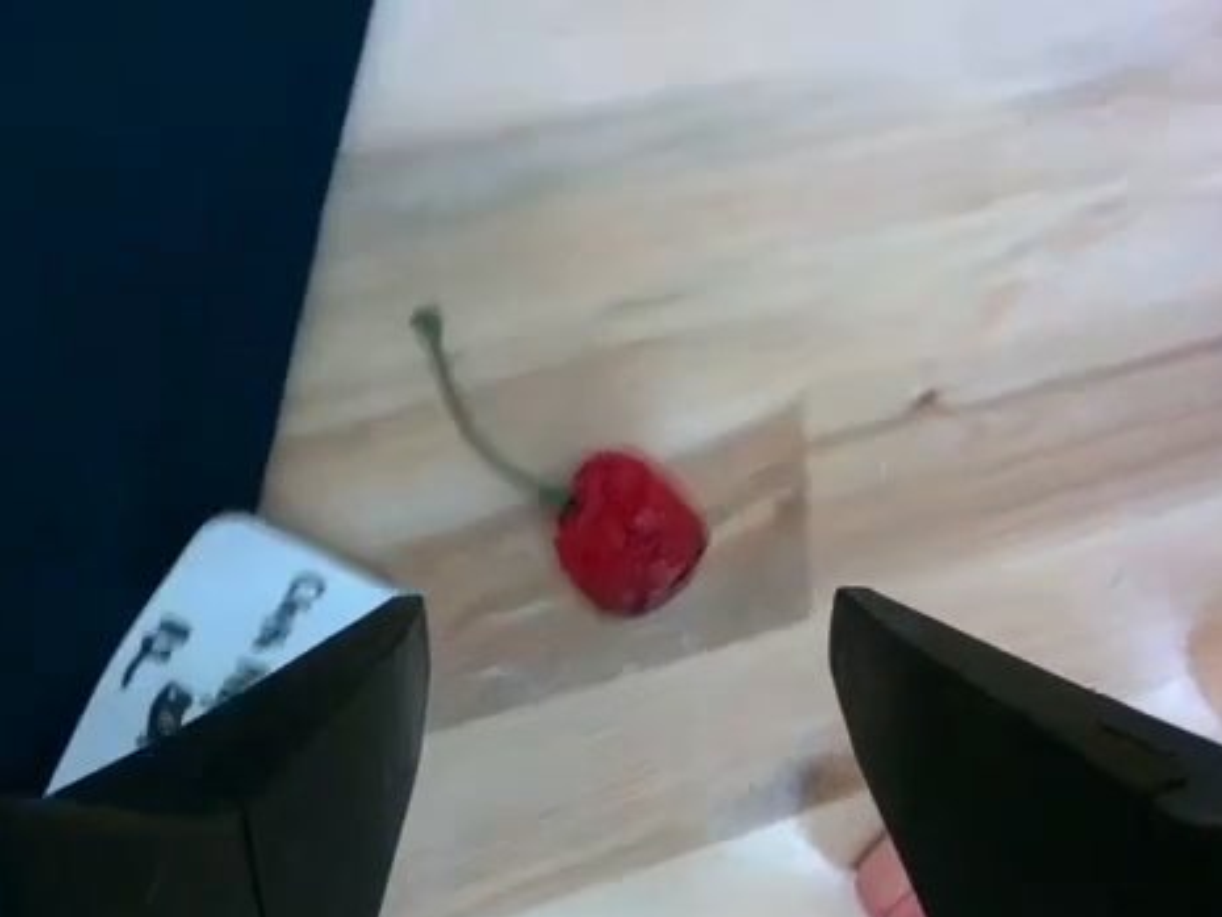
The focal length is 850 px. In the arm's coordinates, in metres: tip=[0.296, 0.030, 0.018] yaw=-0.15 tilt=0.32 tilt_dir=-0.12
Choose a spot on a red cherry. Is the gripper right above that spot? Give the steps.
Red cherry: at (632, 532)
Going straight down, the gripper lands at: (593, 590)
Offset right in the picture ~ 0.005 m
Offset up in the picture ~ 0.009 m
Picture right, in the arm's axes = (cos(yaw), sin(yaw)) = (cos(-0.15), sin(-0.15)) = (0.989, -0.149)
Picture up, in the arm's axes = (-sin(yaw), cos(yaw)) = (0.149, 0.989)
Move = offset right * picture right + offset up * picture up = 0.005 * (0.989, -0.149) + 0.009 * (0.149, 0.989) = (0.006, 0.008) m
Goal = tip + move = (0.296, 0.030) + (0.006, 0.008) = (0.302, 0.038) m
Distance to move = sqrt(0.006**2 + 0.008**2) = 0.010 m
Lined up (within 0.02 m)? 0.010 < 0.02, so yes
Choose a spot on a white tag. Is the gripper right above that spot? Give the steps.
White tag: at (211, 658)
Going straight down, the gripper lands at: (593, 590)
Offset right in the picture ~ -0.052 m
Offset up in the picture ~ -0.006 m
Picture right, in the arm's axes = (cos(yaw), sin(yaw)) = (cos(-0.15), sin(-0.15)) = (0.989, -0.149)
Picture up, in the arm's axes = (-sin(yaw), cos(yaw)) = (0.149, 0.989)
Move = offset right * picture right + offset up * picture up = -0.052 * (0.989, -0.149) + (-0.006) * (0.149, 0.989) = (-0.052, 0.002) m
Goal = tip + move = (0.296, 0.030) + (-0.052, 0.002) = (0.244, 0.032) m
Distance to move = sqrt((-0.052)**2 + 0.002**2) = 0.052 m
Lined up (within 0.02 m)? 0.052 >= 0.02, so no
